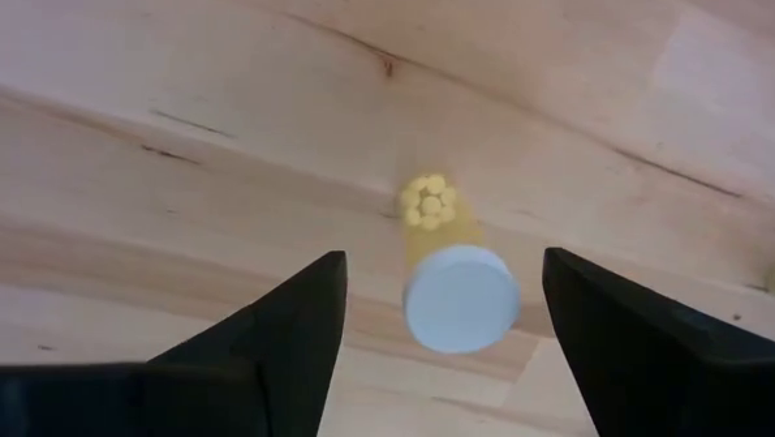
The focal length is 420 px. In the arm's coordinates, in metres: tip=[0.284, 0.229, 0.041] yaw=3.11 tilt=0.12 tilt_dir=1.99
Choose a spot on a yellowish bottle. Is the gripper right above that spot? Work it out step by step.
Yellowish bottle: pixel (456, 304)
Where the gripper would land: (455, 270)
Gap right in the image: about -0.002 m
Gap up in the image: about 0.003 m
Image right, in the arm's axes = (cos(yaw), sin(yaw)) = (cos(3.11), sin(3.11)) = (-1.000, 0.032)
Image up, in the arm's axes = (-sin(yaw), cos(yaw)) = (-0.032, -1.000)
Move = gap right * image right + gap up * image up = -0.002 * (-1.000, 0.032) + 0.003 * (-0.032, -1.000) = (0.002, -0.003) m
Target = tip + move = (0.284, 0.229) + (0.002, -0.003) = (0.286, 0.226) m
Length of the move = sqrt(0.002^2 + (-0.003)^2) = 0.004 m
Lined up (within 0.02 m)? 0.004 < 0.02, so yes
